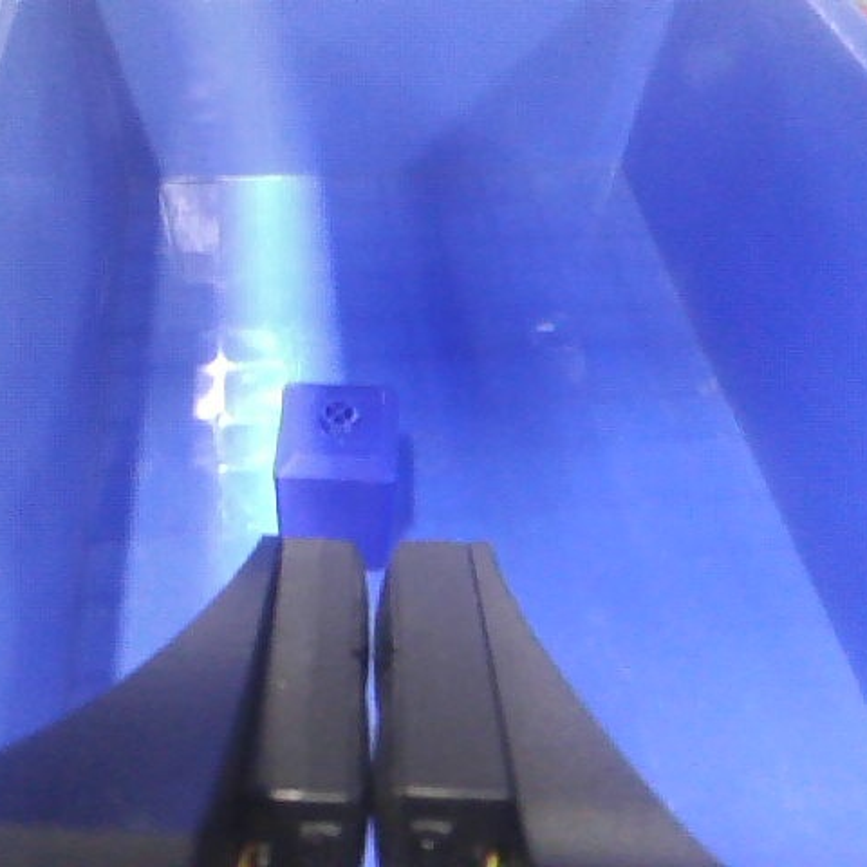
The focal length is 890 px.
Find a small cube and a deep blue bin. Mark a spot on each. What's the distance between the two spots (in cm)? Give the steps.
Small cube: pixel (336, 465), depth: about 32.2 cm
Deep blue bin: pixel (629, 242), depth: about 50.5 cm
Offset across the image: about 19.6 cm
Depth offset = 50.5 - 32.2 = 18.3 cm
Total distance = sqrt(offset across the image^2 + depth offset^2) = sqrt(19.6^2 + 18.3^2) = 26.8 cm
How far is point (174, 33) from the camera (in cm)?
47.6
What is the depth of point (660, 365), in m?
0.447
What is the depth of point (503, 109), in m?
0.519
